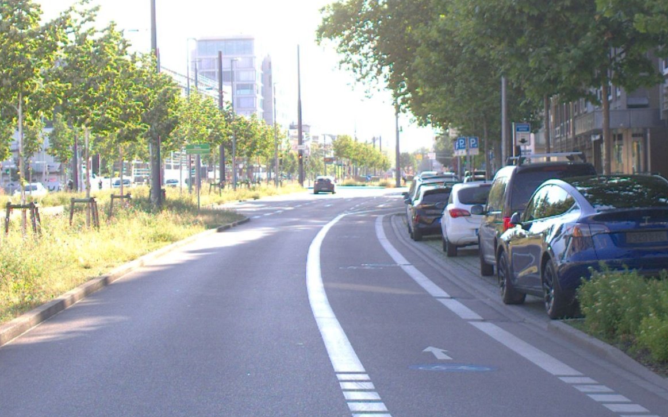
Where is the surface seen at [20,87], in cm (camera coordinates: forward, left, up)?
(3792, 606, 233)

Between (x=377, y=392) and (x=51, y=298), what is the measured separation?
951 cm

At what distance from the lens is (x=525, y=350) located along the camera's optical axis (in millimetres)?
18726

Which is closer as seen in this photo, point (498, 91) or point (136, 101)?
point (136, 101)

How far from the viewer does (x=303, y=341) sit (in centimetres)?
1906

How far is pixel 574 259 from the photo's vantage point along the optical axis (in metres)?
22.5

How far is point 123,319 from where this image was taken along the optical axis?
2192cm

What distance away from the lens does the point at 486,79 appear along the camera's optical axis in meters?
58.2

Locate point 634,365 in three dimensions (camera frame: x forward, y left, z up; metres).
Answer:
(17.02, -2.57, -1.34)

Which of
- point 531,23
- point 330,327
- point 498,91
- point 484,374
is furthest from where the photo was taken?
point 498,91

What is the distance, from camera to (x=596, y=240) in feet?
72.3

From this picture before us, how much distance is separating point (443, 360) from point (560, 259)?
619cm

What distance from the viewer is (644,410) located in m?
13.4

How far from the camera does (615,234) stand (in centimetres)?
2200

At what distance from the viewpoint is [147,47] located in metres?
59.2

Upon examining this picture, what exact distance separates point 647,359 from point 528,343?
2.43 meters

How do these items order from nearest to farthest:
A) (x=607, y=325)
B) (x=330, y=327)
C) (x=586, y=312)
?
(x=607, y=325)
(x=330, y=327)
(x=586, y=312)

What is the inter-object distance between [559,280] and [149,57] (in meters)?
37.4

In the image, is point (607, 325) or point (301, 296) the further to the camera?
point (301, 296)

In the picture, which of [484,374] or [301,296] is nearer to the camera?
[484,374]

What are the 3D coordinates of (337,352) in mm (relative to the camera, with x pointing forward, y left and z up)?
(17851, -28, -1298)

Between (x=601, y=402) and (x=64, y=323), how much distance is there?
27.8 feet

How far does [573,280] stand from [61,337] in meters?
6.30
